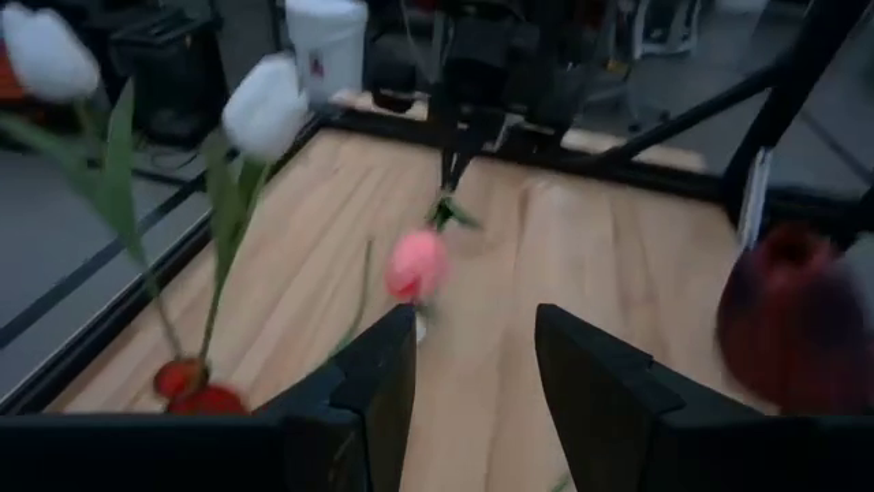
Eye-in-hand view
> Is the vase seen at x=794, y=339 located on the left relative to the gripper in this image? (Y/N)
N
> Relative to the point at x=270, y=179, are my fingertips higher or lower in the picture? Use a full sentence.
In the picture, the fingertips appear lower than the point at x=270, y=179.
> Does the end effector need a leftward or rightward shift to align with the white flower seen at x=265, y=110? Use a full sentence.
To reach the white flower seen at x=265, y=110, the hand has to go left.
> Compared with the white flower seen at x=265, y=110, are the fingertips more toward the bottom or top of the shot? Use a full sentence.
The fingertips are nearer the bottom of the shot than the white flower seen at x=265, y=110.
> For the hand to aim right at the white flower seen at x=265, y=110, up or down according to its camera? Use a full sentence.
The gripper, to aim squarely at the white flower seen at x=265, y=110, must move in the image up.
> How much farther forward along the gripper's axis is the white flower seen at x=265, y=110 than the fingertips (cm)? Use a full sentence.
Projected onto the approach axis, the distance from the fingertips to the white flower seen at x=265, y=110 comes to 12.1 cm.
